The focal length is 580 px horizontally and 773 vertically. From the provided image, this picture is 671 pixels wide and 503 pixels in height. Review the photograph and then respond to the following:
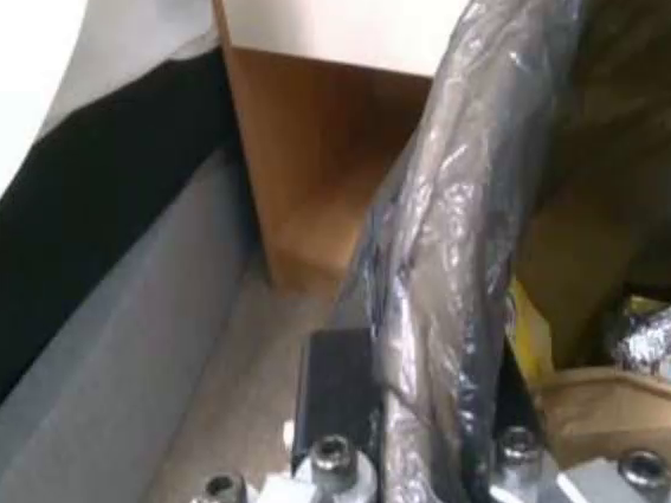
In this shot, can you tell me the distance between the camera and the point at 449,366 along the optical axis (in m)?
0.105

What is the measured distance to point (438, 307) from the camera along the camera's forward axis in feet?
0.353

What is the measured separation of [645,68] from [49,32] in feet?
1.134

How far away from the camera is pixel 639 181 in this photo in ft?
0.681

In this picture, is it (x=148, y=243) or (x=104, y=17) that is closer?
(x=104, y=17)

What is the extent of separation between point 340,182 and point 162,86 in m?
0.305

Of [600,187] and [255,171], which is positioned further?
[255,171]

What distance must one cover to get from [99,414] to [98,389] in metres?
0.020

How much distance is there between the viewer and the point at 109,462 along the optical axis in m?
0.587

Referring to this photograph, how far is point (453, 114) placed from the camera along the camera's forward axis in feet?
0.376

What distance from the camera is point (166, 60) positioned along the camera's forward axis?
21.36 inches

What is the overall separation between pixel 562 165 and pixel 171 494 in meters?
0.579

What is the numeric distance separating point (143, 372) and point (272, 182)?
0.763 feet

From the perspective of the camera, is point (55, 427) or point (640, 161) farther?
point (55, 427)

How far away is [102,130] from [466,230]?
0.465m

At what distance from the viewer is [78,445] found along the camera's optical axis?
0.550 metres

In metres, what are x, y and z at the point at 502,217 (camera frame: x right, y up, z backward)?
(0.032, 0.005, -0.110)

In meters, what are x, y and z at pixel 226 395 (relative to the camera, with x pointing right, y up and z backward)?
(-0.139, -0.139, -0.733)

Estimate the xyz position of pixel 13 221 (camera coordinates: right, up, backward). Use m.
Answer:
(-0.248, 0.017, -0.448)

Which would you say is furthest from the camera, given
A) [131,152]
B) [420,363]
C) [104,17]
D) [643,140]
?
[131,152]

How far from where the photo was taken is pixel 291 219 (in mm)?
769

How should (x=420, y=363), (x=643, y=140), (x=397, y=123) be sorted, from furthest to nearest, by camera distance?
(x=397, y=123) > (x=643, y=140) > (x=420, y=363)

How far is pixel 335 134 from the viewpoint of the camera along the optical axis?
2.618 ft
